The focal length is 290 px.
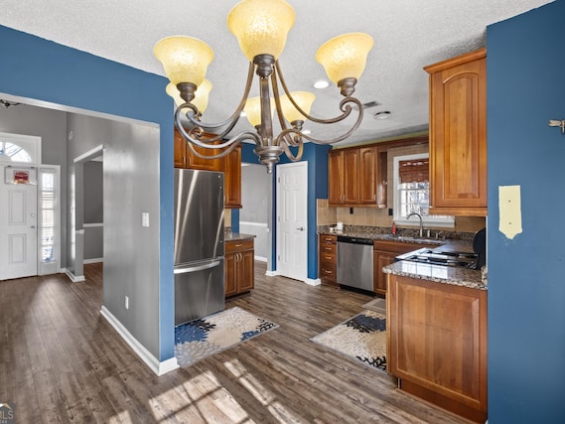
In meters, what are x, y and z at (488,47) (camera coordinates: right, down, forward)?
(1.21, -0.98, 1.79)

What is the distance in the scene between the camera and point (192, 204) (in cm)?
333

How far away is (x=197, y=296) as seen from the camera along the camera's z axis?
345 cm

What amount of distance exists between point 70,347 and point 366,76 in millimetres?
3674

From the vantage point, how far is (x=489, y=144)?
5.92 feet

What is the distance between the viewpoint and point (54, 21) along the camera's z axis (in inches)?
61.7

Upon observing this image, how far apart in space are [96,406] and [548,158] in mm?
3163

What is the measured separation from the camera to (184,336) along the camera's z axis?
3.04 meters

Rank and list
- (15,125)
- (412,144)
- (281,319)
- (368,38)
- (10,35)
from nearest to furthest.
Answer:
(368,38), (10,35), (281,319), (412,144), (15,125)

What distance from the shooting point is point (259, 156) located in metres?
1.30

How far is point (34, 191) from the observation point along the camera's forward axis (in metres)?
5.42

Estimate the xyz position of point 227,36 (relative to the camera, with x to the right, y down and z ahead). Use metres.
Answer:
(-0.34, -1.07, 1.77)

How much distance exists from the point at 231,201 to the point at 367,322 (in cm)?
241

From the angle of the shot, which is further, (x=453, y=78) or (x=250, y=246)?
(x=250, y=246)

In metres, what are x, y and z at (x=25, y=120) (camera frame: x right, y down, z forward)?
(-4.92, -1.75, 5.35)

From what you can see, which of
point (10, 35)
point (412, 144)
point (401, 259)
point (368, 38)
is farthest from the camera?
point (412, 144)

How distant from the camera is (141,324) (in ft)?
8.67

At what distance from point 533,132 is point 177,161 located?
10.6ft

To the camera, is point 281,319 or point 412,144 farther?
point 412,144

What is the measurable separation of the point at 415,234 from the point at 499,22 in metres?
3.19

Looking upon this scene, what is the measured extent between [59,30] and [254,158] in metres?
3.63

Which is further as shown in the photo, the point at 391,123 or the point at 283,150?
the point at 391,123

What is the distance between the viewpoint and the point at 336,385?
2.25 m
